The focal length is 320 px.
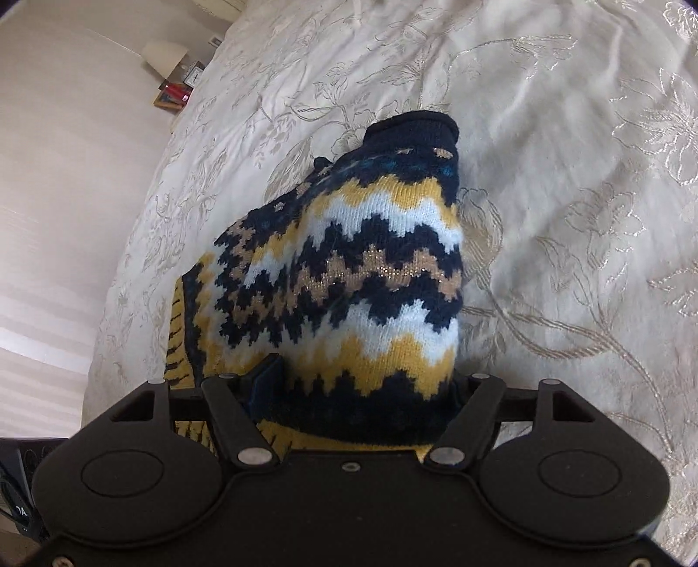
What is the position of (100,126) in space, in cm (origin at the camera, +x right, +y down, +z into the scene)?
(-116.0, -73.9, 99.8)

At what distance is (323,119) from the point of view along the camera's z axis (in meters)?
0.223

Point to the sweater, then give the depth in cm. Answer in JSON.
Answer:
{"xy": [371, 271], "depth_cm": 10.9}

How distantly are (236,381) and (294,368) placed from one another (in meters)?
0.026

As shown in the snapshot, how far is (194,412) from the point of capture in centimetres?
8.4

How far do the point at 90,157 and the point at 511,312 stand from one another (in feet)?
5.220

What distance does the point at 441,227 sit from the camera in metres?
0.110

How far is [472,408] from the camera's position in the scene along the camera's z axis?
0.074m

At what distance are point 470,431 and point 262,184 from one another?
237mm

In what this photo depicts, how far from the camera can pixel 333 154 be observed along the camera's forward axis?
0.201 m

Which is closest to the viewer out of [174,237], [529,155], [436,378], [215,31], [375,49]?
[436,378]

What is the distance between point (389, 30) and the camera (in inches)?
8.65

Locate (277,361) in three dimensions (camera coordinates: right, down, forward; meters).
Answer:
(-0.029, 0.028, 0.118)

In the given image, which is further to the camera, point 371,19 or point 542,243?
point 371,19

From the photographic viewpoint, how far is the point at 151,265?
1.279ft

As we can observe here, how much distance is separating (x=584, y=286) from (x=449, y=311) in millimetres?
49

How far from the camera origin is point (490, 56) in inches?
5.52

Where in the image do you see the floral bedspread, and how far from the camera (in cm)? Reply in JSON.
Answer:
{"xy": [567, 175], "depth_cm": 10.4}

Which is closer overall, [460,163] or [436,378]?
[436,378]

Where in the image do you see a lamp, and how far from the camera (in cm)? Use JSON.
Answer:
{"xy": [166, 57], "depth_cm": 105.6}
